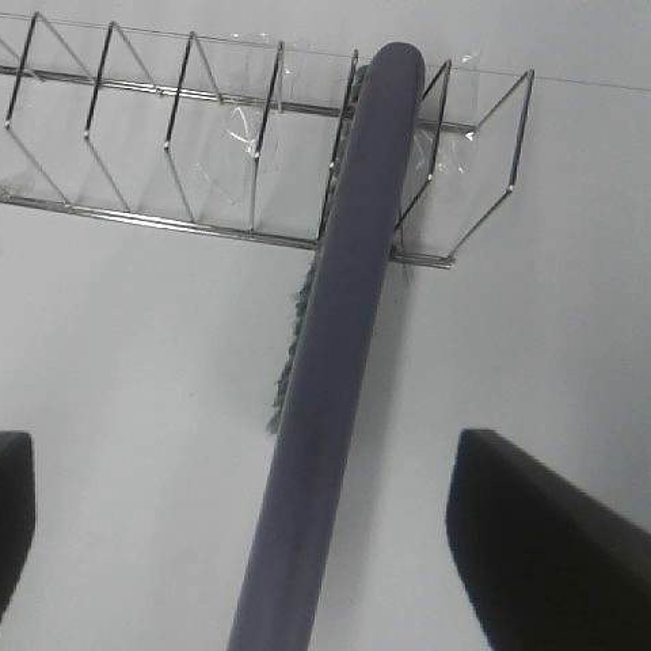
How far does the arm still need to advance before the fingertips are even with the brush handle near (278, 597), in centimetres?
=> Approximately 9.0 cm.
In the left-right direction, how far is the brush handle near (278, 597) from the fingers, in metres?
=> 0.015 m to the right, approximately.
